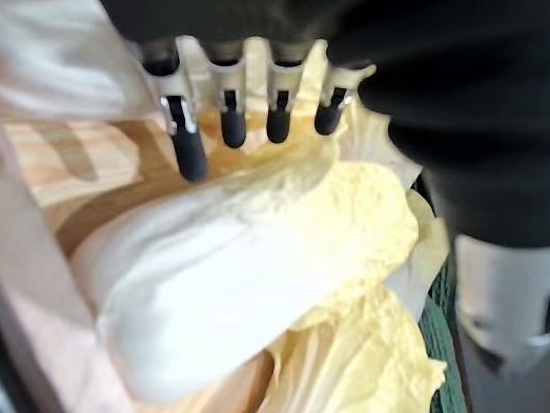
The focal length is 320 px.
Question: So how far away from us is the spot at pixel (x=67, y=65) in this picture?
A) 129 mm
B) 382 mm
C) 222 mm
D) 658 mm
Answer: A

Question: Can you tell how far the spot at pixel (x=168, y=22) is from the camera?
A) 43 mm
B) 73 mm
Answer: B

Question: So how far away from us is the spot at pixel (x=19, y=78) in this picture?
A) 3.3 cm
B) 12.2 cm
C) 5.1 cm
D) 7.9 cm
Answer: B

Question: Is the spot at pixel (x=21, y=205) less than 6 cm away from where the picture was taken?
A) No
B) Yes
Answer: A

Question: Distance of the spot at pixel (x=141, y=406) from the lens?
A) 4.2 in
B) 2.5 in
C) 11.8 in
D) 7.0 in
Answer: D

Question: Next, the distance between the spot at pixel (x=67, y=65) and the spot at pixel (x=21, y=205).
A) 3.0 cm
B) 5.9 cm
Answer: B

